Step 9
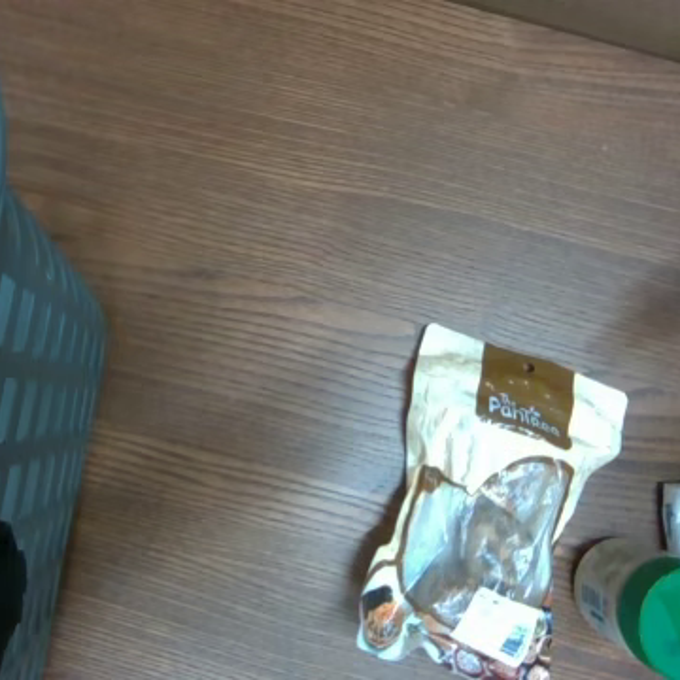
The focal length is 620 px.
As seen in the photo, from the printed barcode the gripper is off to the left.
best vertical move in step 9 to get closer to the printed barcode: down
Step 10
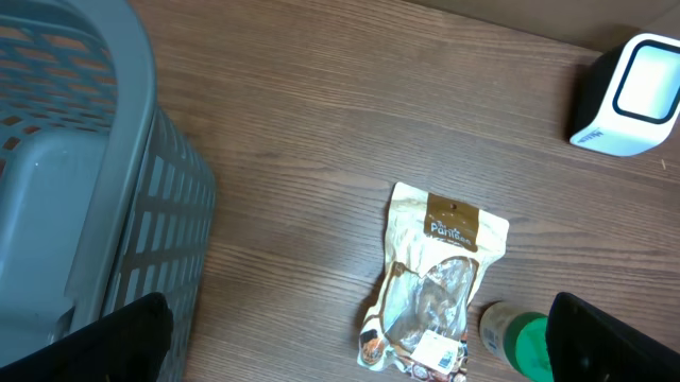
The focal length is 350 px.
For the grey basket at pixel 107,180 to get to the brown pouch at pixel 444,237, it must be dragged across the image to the right.
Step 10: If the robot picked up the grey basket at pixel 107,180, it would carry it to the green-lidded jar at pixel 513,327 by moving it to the right in the frame.
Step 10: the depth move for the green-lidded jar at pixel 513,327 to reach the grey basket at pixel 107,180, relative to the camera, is closer
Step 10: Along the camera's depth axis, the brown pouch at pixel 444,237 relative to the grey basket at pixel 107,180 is farther.
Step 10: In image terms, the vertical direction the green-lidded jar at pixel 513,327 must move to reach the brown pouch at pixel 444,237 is up.
